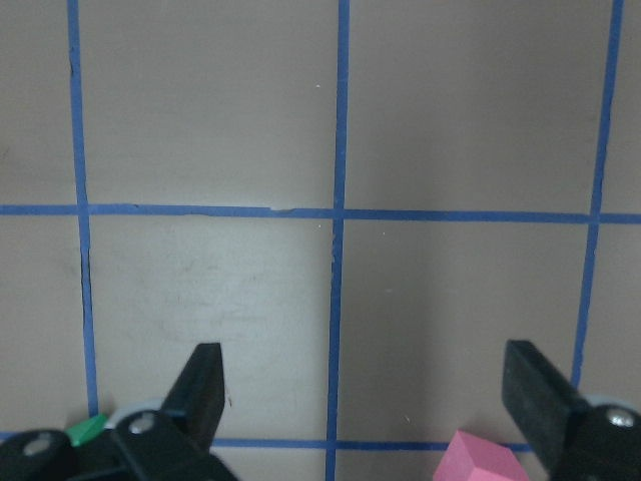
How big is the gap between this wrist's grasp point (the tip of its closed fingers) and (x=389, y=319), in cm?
30.3

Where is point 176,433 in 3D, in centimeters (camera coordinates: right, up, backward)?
(-3.2, -4.1, -9.8)

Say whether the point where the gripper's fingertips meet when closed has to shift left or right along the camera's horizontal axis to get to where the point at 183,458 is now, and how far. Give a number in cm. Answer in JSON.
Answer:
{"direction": "left", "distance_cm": 3.7}

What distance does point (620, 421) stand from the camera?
9.6cm

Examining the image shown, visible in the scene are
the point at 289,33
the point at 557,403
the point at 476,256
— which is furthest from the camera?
the point at 476,256

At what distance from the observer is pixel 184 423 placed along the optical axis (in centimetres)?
10.9

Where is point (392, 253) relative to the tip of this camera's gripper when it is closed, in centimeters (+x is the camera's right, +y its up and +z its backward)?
(4.9, 2.5, -28.6)

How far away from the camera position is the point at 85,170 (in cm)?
43.3

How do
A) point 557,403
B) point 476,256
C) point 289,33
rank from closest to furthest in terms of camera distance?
point 557,403
point 289,33
point 476,256

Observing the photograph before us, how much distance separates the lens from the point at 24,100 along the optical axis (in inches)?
16.66

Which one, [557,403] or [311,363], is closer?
[557,403]

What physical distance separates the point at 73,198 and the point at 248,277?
0.178 metres

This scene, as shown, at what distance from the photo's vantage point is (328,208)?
43.8cm

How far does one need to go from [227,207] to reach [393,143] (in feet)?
0.538

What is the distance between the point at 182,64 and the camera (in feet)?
1.371

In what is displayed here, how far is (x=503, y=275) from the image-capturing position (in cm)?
44.8

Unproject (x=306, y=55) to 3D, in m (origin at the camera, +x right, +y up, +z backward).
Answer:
(-0.019, 0.163, -0.417)

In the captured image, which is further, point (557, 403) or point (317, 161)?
point (317, 161)

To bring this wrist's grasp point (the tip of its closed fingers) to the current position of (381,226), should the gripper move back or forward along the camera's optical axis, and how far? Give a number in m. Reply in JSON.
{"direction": "forward", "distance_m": 0.281}

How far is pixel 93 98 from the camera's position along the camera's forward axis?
42.3cm

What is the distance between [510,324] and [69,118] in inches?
17.96

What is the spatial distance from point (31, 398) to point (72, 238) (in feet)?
0.566

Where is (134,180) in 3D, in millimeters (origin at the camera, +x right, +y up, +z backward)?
(-180, 54, -435)

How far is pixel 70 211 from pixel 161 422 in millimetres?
401

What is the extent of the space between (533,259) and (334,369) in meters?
0.220

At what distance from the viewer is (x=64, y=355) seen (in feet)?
1.518
